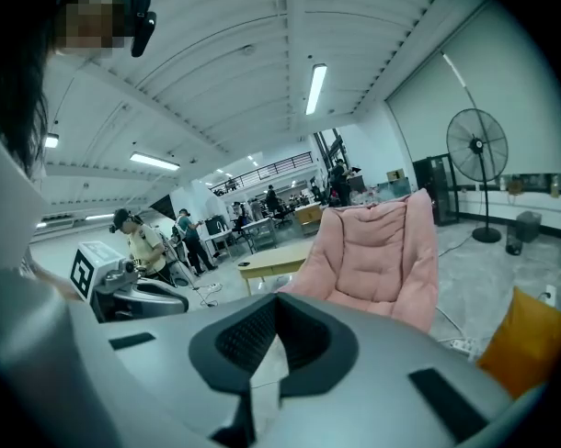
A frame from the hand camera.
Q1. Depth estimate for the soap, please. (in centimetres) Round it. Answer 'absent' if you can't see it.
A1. absent

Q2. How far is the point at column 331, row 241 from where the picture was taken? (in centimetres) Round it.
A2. 81

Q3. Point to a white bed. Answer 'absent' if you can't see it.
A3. absent

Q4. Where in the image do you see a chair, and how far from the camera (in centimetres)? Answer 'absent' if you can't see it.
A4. column 379, row 254, 64 cm

